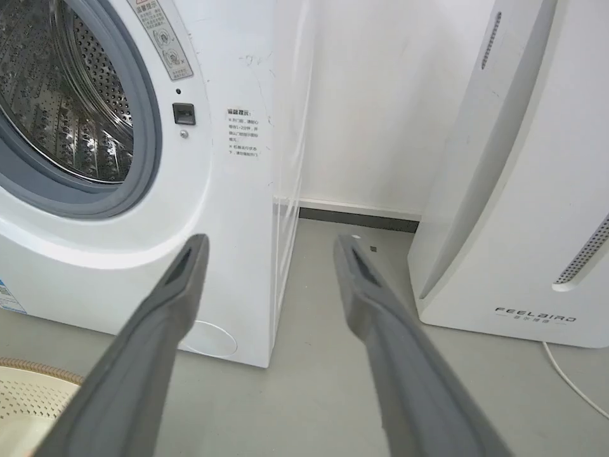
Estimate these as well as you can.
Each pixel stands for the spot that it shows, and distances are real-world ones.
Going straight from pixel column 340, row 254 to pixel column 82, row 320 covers 67 cm.
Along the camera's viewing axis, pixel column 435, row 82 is 74 cm out.
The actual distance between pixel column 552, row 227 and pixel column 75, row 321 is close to 85 cm.
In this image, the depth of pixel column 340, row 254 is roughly 11 cm.
